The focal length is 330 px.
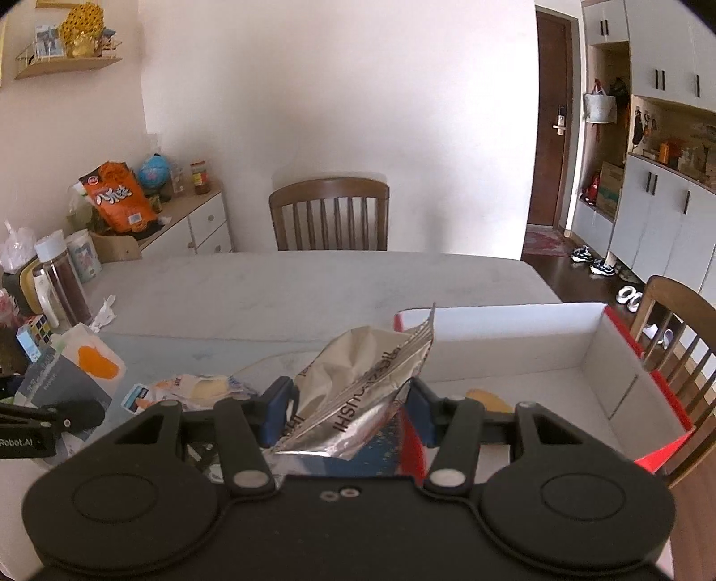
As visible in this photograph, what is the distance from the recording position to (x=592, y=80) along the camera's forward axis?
181.0cm

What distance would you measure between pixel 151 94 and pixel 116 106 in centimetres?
20.3

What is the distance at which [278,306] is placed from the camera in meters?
0.564

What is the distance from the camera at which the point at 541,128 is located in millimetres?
2340

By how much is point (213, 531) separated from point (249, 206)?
1.441 metres

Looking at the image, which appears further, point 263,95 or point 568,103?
point 568,103

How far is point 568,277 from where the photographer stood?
2094 mm

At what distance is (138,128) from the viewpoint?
1.086 meters

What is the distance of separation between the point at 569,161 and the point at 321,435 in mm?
3366

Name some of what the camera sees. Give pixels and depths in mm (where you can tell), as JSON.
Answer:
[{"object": "red box", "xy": [662, 393]}, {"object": "puzzle cube", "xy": [38, 329]}, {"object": "crumpled silver foil wrapper", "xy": [363, 385], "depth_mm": 125}, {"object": "snack packet", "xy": [193, 389], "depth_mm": 327}]

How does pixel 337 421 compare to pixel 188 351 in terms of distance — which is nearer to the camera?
pixel 337 421

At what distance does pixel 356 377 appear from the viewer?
127mm

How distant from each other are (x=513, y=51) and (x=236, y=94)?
42.73 inches

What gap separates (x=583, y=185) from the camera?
2344mm

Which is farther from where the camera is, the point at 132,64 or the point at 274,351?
the point at 132,64

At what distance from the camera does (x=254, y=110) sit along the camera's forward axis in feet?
3.643

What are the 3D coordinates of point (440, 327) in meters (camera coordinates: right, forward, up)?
(0.097, 0.352, -0.026)

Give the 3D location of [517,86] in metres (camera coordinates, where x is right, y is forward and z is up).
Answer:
(0.639, 0.948, 0.828)
